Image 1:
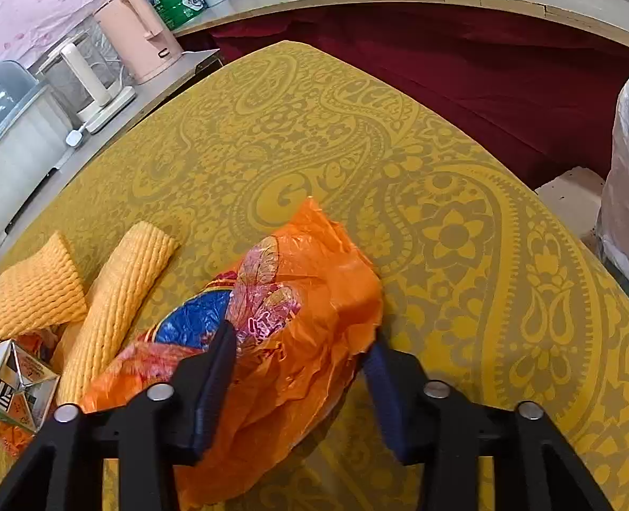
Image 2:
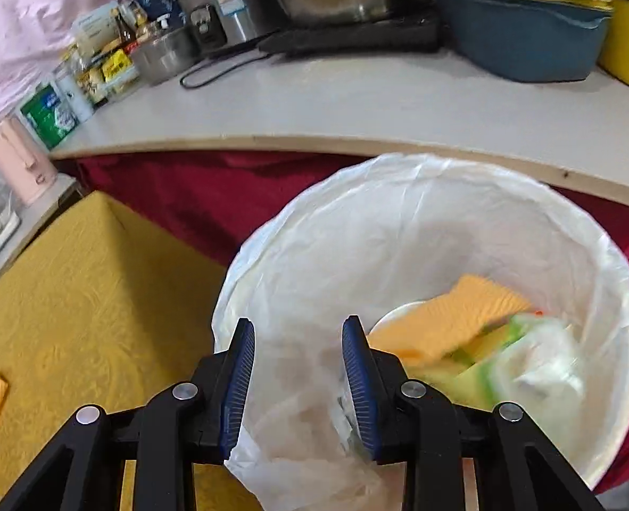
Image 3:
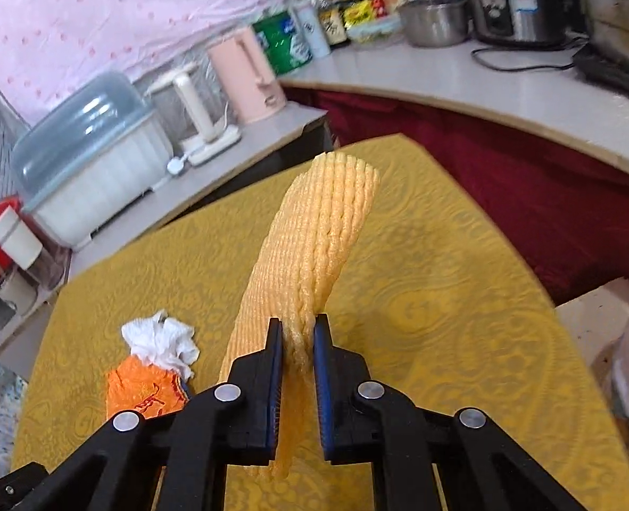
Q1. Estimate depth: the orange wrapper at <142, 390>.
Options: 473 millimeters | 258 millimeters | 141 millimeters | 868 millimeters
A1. 258 millimeters

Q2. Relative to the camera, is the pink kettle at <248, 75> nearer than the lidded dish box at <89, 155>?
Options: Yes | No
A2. No

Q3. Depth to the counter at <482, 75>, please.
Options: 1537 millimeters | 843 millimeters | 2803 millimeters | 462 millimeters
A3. 462 millimeters

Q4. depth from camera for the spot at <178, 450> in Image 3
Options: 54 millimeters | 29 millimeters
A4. 54 millimeters

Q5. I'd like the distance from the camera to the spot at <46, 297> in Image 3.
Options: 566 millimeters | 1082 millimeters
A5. 566 millimeters

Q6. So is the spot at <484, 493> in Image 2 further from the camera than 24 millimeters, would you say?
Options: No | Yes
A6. Yes

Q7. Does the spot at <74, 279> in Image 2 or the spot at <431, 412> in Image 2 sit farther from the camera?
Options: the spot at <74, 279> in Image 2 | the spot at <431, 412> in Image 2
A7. the spot at <74, 279> in Image 2

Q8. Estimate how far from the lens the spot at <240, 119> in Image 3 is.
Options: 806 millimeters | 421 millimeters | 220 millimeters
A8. 806 millimeters

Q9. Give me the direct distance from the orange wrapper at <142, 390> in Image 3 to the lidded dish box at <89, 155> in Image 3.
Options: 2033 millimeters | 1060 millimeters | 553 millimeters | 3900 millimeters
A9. 553 millimeters

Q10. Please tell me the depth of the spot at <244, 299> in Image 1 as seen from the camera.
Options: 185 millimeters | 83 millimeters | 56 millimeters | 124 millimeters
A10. 124 millimeters

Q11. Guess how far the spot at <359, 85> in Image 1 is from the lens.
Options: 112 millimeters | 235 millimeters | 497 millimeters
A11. 235 millimeters

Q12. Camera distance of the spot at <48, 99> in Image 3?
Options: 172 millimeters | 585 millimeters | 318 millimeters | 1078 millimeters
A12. 585 millimeters

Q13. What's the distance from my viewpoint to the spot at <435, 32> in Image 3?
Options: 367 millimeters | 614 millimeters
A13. 614 millimeters

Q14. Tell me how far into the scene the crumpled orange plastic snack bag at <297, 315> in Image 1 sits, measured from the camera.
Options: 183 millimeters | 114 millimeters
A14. 114 millimeters

